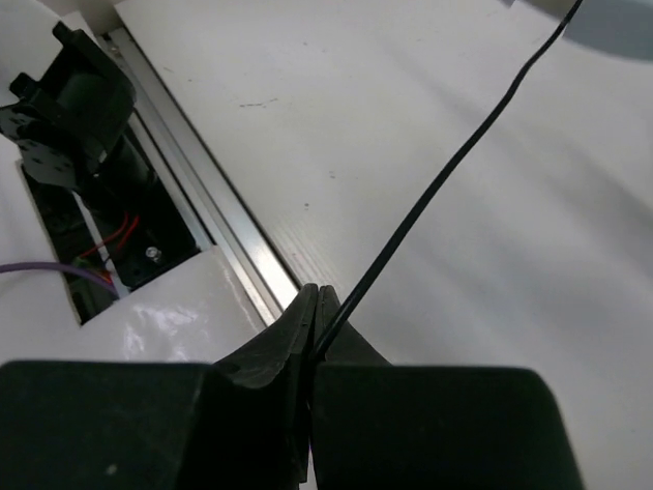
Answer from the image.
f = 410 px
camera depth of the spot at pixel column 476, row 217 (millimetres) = 361
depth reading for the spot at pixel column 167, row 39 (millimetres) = 490
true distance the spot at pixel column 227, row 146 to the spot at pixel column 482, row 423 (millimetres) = 415
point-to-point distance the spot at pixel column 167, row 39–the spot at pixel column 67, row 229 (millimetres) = 263
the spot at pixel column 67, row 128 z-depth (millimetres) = 258
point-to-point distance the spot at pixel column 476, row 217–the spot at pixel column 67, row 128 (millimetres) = 320
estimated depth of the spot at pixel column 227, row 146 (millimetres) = 413
